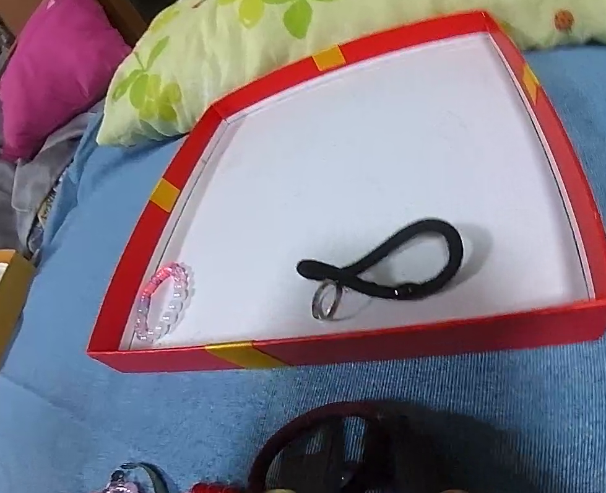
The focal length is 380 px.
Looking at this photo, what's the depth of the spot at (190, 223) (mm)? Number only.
277
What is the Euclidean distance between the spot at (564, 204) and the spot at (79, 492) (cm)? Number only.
31.8
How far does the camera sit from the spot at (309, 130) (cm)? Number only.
27.2
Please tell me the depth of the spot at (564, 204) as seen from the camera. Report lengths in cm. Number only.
13.5
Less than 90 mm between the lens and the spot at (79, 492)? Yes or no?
No.
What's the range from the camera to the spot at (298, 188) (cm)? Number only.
23.1
